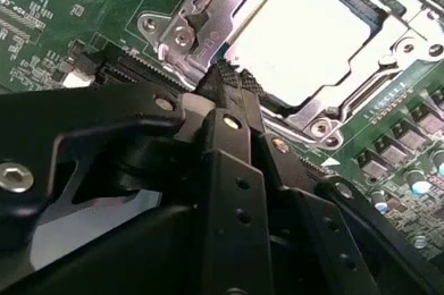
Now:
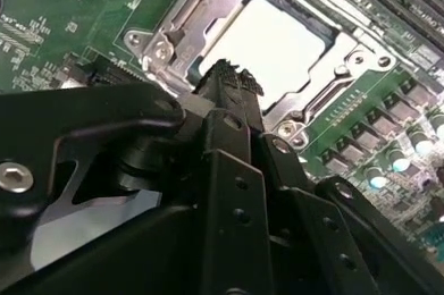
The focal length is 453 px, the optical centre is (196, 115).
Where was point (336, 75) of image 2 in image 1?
[380, 66]
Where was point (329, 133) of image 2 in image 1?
[367, 132]
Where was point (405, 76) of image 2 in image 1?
out of view
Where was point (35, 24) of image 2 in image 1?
[36, 7]
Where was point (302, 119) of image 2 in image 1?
[338, 116]
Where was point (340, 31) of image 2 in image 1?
[388, 14]
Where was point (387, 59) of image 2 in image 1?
[440, 47]
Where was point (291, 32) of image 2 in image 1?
[332, 15]
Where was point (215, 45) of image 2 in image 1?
[243, 31]
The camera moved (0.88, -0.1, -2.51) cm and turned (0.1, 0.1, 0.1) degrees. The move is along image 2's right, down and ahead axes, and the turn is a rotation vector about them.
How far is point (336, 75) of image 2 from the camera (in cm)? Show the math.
In image 1: (380, 66)
Lens distortion: small
Without the rotation = (380, 66) rotated by (-0.1, -0.1, -0.1) degrees = (379, 67)
Shift in x = 379 - 336 = 43 px
Pixels from centre = 379 - 196 = 183 px
Depth = (focal length · move right - pixels from centre · move ahead) / shift = (453 · 0.88 - 183 · (-2.51)) / 43 = (398.64 - (-459.33)) / 43 = 857.97 / 43 = 20.0 cm
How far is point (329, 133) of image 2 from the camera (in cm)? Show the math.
In image 1: (367, 132)
Lens distortion: small
Without the rotation = (367, 132) rotated by (-0.1, -0.1, -0.1) degrees = (366, 132)
Shift in x = 366 - 329 = 37 px
Pixels from centre = 366 - 196 = 170 px
Depth = (focal length · move right - pixels from centre · move ahead) / shift = (453 · 0.88 - 170 · (-2.51)) / 37 = (398.64 - (-426.7)) / 37 = 825.34 / 37 = 22.3 cm
